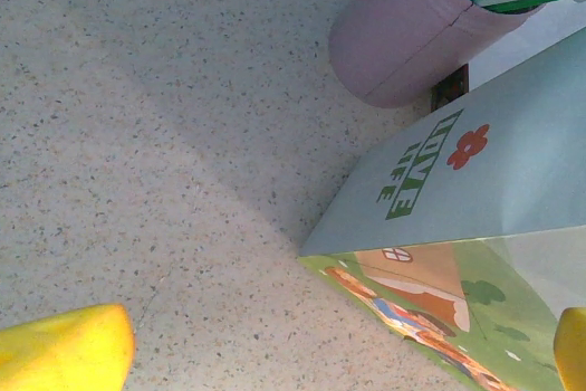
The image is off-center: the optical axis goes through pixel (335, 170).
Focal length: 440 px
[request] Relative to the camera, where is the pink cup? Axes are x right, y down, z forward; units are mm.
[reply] (49, -94, 289)
